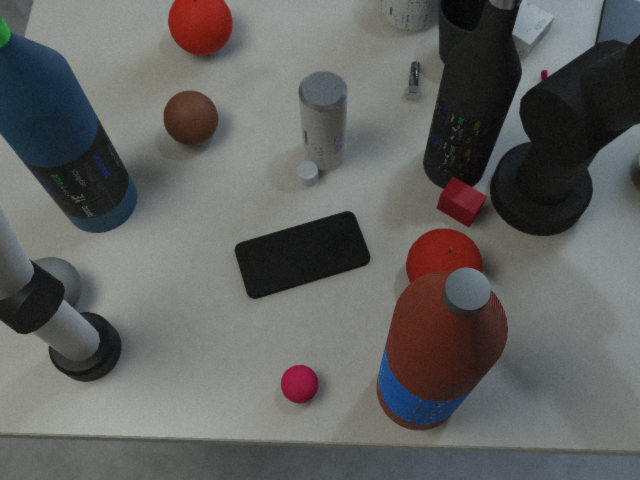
> How much is the distance from the ball at <299, 384> to the can at <323, 118>?
I get 11.2 in.
> Depth reading at the box at <530, 28>?
The box at <530, 28> sits about 35.6 in away.
> hey which is further back, point <339, 54> or the can at <323, 118>
Point <339, 54> is farther.
